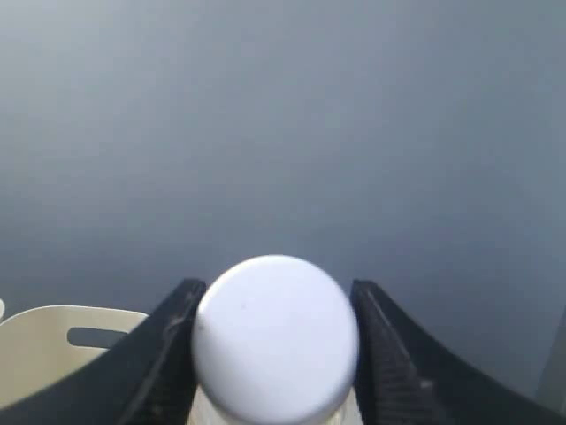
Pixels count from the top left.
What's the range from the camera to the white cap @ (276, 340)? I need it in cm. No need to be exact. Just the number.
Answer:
9
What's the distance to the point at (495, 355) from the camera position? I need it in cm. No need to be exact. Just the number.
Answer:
86
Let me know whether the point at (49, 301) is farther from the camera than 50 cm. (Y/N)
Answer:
Y.
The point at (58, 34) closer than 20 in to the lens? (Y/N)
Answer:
N.
